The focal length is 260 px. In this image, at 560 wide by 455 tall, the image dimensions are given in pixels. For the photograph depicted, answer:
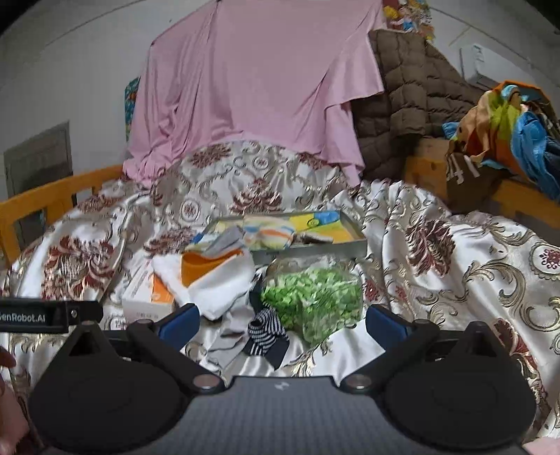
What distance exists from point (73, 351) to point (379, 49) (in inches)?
43.32

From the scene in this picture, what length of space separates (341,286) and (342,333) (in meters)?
0.060

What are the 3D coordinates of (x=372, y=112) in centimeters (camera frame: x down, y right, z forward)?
(-48.8, 33.3, 84.0)

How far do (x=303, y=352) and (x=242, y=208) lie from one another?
1.738 feet

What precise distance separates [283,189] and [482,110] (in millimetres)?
591

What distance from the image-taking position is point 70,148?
1.148 m

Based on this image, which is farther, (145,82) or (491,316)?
(145,82)

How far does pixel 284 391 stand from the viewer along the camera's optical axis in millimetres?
51

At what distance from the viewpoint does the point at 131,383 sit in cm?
4.5

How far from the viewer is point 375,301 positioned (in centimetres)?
36.6

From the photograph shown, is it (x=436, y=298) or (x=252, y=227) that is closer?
(x=436, y=298)

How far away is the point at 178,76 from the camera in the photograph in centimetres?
103.8

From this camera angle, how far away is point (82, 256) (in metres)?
0.352

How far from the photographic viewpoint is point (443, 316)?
30.2 centimetres

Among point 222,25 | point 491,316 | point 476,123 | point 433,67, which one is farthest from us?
point 222,25

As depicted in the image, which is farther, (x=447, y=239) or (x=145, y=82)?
(x=145, y=82)

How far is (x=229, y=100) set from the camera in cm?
105.8

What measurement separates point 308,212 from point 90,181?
2.412ft

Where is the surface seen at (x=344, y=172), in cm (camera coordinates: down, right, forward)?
(-25.2, 21.6, 88.4)

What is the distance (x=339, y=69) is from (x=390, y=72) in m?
0.228

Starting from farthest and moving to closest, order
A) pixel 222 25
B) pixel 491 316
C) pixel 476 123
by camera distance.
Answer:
pixel 222 25
pixel 476 123
pixel 491 316

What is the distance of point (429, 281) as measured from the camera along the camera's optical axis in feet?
1.262

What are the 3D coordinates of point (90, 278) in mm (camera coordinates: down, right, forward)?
(54, -302, 323)
